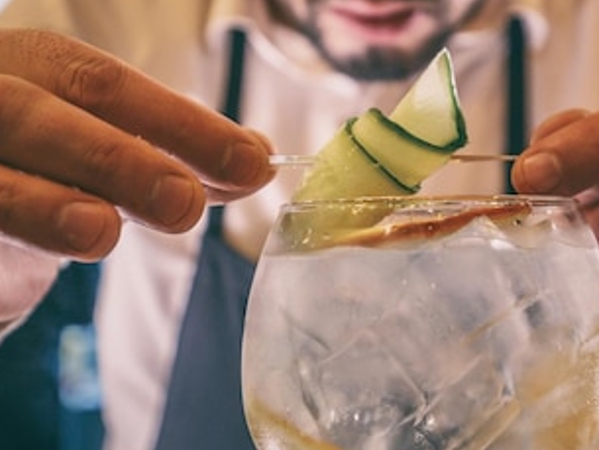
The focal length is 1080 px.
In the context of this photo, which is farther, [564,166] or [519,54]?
[519,54]

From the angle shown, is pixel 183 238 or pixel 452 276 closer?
pixel 452 276

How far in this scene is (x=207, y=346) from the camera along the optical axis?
5.94 feet

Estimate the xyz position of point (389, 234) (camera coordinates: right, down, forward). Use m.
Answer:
(0.06, 0.01, 0.66)

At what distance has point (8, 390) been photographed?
3302mm

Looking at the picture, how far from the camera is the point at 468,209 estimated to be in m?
0.66

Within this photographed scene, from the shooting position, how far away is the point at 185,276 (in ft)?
6.48

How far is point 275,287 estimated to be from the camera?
0.72 metres

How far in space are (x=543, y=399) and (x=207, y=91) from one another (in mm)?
1488

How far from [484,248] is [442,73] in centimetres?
11

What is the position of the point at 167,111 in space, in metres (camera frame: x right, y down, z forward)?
(-0.10, -0.09, 0.82)

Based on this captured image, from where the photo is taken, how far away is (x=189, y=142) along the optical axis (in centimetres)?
81

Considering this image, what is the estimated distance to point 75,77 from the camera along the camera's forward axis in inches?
33.2

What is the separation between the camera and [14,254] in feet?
3.28

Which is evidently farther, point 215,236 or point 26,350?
point 26,350

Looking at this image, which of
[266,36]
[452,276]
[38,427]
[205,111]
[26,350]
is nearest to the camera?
[452,276]

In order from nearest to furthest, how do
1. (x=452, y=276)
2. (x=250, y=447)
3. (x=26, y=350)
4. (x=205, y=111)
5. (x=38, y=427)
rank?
(x=452, y=276) → (x=205, y=111) → (x=250, y=447) → (x=26, y=350) → (x=38, y=427)

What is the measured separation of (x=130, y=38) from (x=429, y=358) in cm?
153

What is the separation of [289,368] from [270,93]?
140 cm

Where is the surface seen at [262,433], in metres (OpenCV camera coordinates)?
(-0.02, 0.14, 0.73)

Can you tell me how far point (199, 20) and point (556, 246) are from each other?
147 centimetres

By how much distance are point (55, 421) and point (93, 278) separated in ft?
5.36

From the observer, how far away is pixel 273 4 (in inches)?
78.9
